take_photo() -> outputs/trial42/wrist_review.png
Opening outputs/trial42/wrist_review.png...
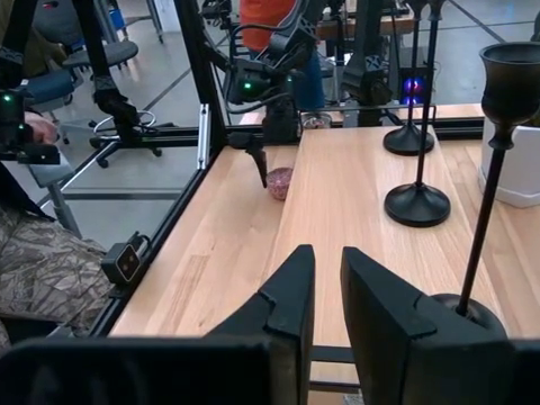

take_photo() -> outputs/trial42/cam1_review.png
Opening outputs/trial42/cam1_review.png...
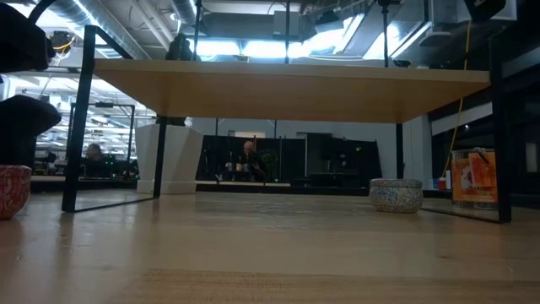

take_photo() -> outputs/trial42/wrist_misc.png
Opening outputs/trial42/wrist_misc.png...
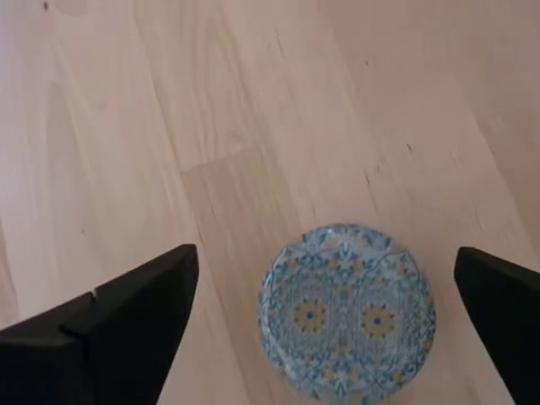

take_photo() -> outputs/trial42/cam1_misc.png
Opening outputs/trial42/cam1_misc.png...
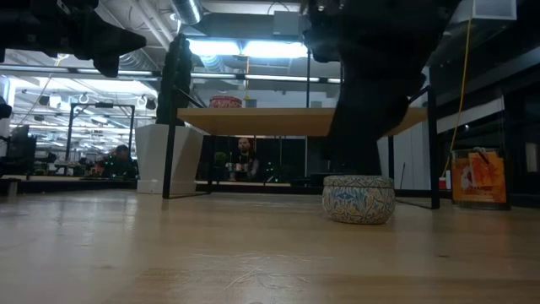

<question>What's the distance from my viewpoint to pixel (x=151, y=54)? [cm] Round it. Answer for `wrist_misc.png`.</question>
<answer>19</answer>
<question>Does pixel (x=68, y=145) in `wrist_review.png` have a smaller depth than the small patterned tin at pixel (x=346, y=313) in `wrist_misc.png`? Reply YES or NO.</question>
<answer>NO.</answer>
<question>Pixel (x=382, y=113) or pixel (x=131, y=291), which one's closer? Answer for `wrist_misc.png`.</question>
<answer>pixel (x=131, y=291)</answer>
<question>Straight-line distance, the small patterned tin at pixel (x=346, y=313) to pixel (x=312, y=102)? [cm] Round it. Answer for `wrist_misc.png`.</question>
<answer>10</answer>
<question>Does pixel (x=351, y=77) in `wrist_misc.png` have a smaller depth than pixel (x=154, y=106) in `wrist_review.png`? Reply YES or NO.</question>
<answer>YES.</answer>
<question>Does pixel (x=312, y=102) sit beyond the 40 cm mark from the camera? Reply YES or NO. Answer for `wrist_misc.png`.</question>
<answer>NO.</answer>
